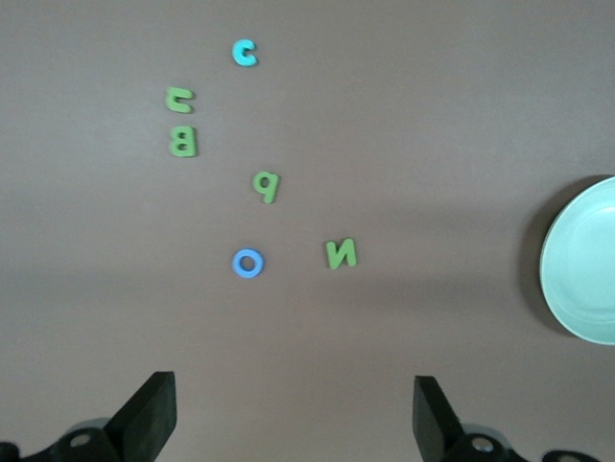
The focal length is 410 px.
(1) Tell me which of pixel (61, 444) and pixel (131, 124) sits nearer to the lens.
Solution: pixel (61, 444)
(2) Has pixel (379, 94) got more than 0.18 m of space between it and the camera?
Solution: yes
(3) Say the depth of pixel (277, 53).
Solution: 0.427 m
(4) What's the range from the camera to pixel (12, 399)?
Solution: 0.482 m
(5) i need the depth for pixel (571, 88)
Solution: 0.436 m
